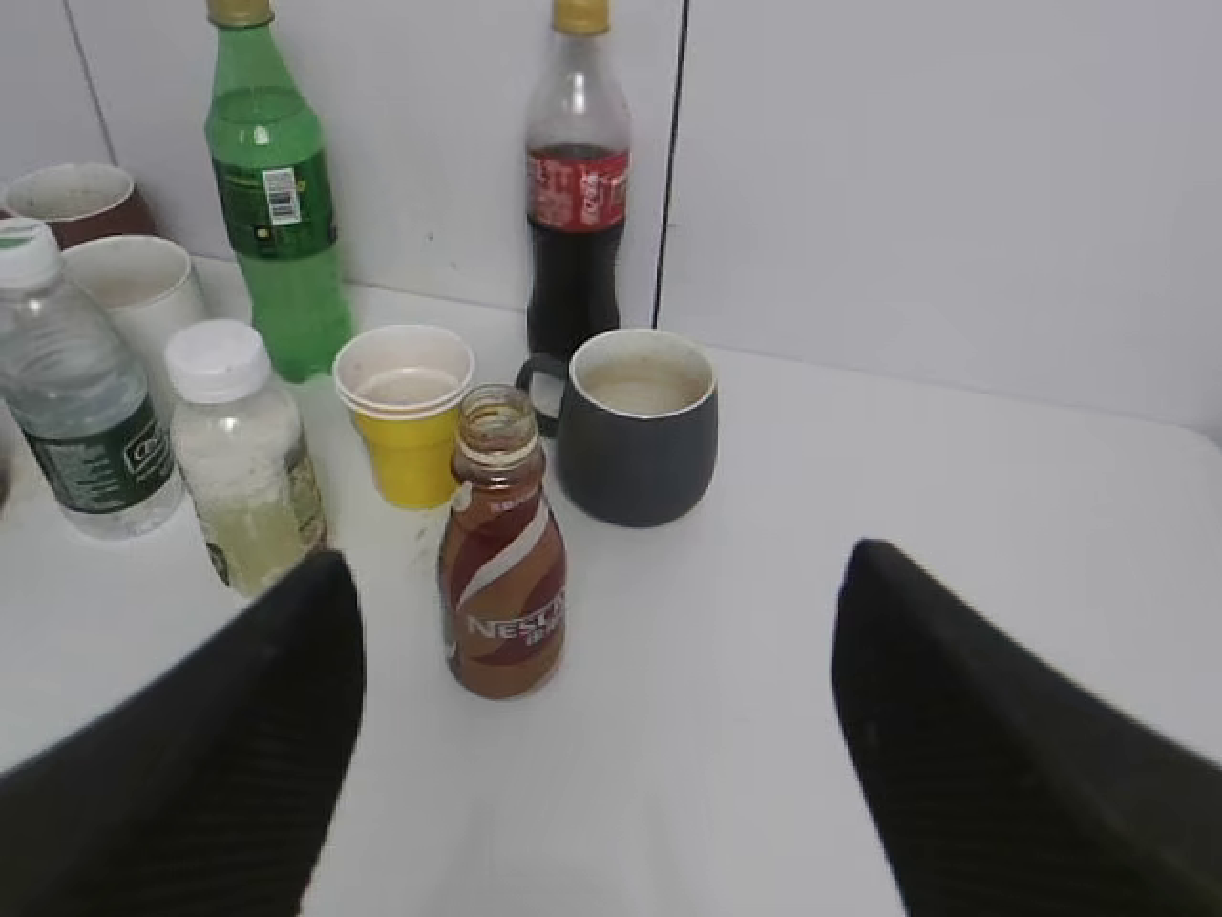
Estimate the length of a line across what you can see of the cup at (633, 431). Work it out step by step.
Physical span ≈ 10.7 cm
Opposite edges: (602, 335), (663, 523)
Span in pixels = √((663 − 602)² + (523 − 335)²) = 198 px
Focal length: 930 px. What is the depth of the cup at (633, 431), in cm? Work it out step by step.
Distance = focal length × physical span / span in pixels = 930 × 10.7 / 198 = 50.3 cm
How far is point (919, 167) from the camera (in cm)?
53.2
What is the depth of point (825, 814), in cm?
39.8
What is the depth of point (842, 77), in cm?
50.9
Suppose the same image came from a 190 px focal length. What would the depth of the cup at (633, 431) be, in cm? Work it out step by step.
Distance = focal length × physical span / span in pixels = 190 × 10.7 / 198 = 10.3 cm
